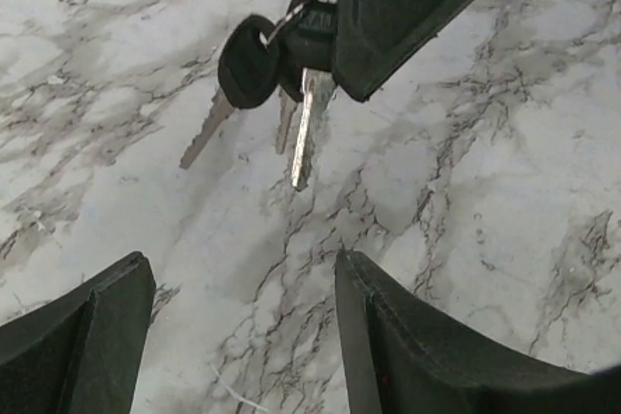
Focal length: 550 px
Q: Looking at the image, how far left or right of the fingertips is the silver key near (x=317, y=84) in m?
A: Right by 0.022m
Q: The silver key near (x=317, y=84): how far in front of the fingers, along the direction the hand points in m?
A: 0.046m
